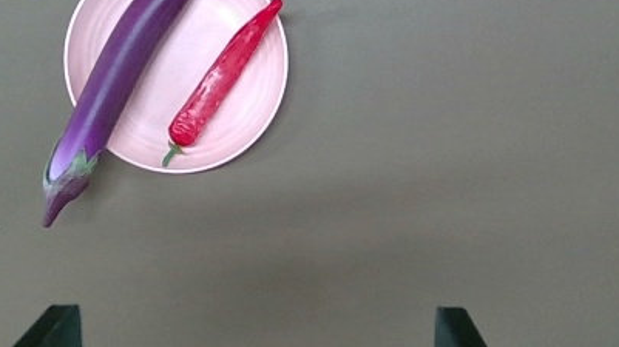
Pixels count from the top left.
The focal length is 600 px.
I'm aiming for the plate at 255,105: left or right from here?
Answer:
Left
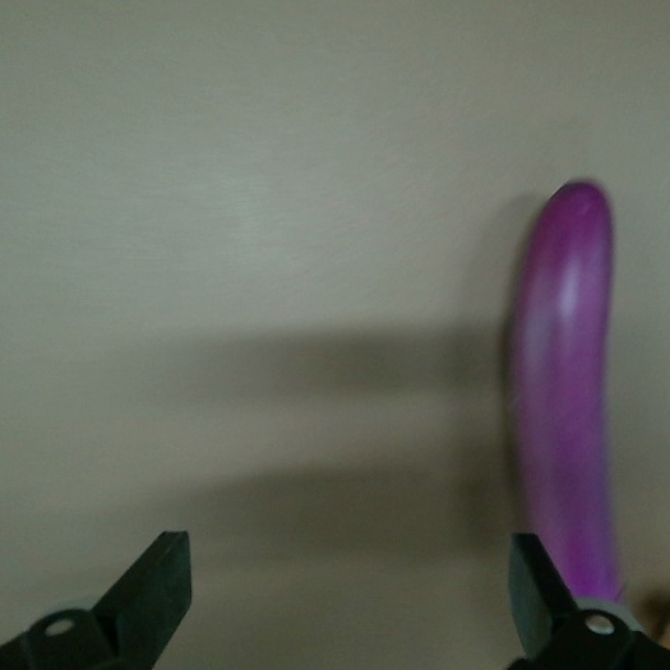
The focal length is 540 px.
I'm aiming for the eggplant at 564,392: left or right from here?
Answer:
Right
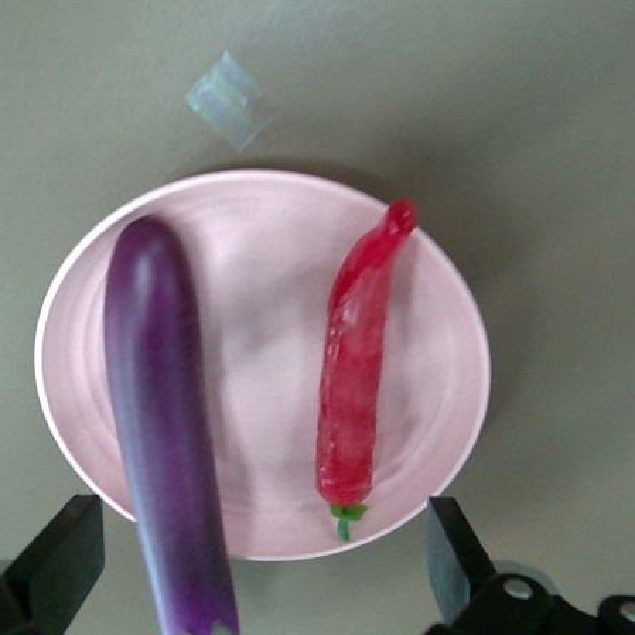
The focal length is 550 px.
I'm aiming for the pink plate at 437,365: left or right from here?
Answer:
Right
